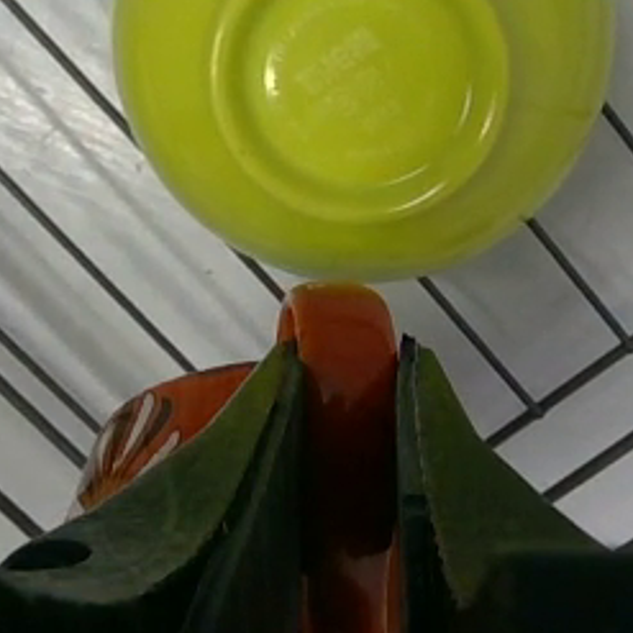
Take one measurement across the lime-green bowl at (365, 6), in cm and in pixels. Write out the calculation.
True span ≈ 9.3 cm
Opposite edges: (116, 23), (611, 23)
Span in the image = 611 - 116 = 495 px
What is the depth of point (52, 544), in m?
0.076
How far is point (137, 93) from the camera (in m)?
0.191
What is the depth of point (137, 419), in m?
0.170
